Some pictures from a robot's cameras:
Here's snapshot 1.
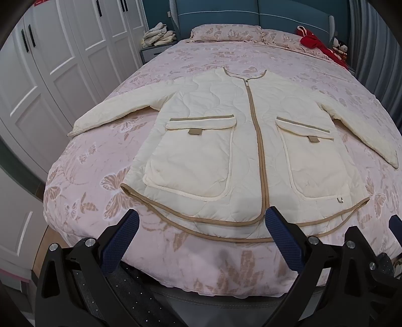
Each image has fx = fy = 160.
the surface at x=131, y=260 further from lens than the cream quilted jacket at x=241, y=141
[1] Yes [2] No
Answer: 2
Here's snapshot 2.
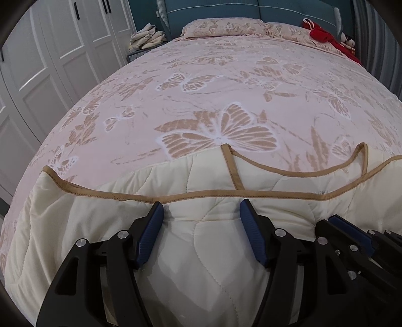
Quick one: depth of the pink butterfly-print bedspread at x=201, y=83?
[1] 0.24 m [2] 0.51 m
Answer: 1
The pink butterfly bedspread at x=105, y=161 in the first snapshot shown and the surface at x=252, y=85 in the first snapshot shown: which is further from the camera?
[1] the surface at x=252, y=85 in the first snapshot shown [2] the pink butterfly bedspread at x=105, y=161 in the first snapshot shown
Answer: 1
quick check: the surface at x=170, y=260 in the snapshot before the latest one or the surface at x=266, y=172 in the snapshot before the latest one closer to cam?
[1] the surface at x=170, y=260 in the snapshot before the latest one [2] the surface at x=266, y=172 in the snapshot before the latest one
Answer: 1
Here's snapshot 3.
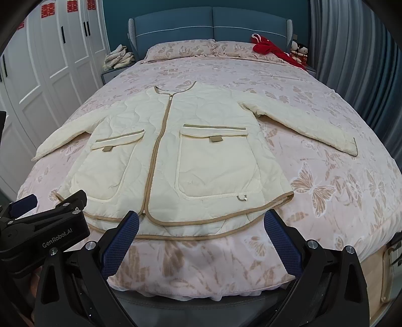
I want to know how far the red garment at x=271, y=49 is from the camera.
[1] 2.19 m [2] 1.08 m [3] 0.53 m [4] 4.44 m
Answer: 2
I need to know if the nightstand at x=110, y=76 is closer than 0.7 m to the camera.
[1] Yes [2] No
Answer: 2
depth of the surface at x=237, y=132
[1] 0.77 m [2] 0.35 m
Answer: 2
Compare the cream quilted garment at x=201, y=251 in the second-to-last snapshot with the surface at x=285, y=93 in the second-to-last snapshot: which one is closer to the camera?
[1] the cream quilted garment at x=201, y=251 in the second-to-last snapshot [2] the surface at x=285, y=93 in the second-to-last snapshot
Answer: 1
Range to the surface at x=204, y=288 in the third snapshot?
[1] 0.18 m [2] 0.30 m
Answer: 1
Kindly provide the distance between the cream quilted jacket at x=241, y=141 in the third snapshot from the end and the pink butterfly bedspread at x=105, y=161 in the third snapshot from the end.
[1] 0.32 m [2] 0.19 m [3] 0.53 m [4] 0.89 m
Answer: 1
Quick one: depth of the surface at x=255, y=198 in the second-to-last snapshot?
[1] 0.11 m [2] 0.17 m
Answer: 1
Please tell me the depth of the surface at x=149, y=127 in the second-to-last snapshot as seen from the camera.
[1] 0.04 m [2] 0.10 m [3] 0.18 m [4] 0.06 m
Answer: 3
